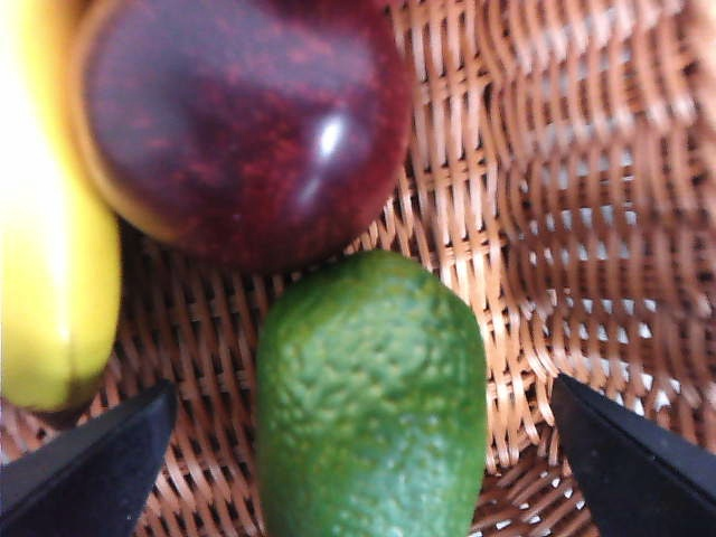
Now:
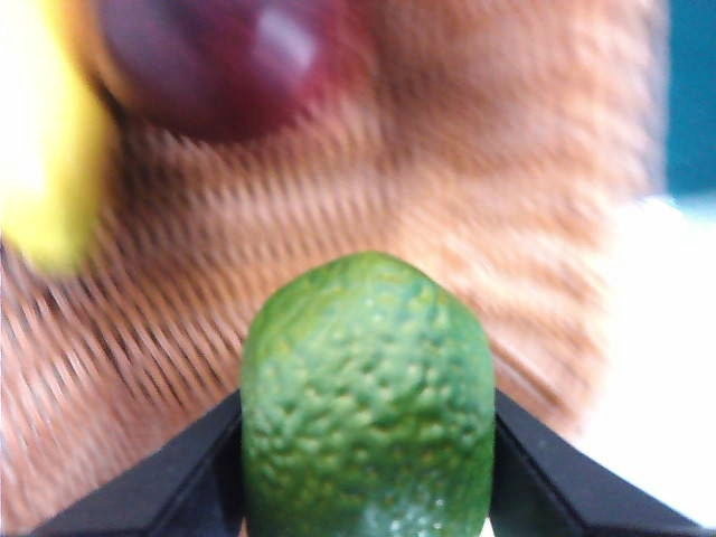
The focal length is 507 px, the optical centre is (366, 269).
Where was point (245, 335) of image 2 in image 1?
hidden
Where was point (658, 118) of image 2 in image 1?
out of view
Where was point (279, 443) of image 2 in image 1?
moved
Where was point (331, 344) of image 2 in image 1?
moved
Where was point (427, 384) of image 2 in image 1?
moved
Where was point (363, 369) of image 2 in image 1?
moved
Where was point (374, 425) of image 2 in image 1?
moved
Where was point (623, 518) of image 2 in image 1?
on the gripper
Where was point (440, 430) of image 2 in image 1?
moved
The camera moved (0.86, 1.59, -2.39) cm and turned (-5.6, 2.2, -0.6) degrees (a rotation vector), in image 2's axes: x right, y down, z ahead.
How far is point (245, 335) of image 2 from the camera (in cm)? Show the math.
Same point in image 1: hidden, so can't triangulate
Estimated depth: about 18.2 cm
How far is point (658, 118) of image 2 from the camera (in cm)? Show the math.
Same point in image 1: out of view, so can't triangulate
Estimated depth: about 19.1 cm
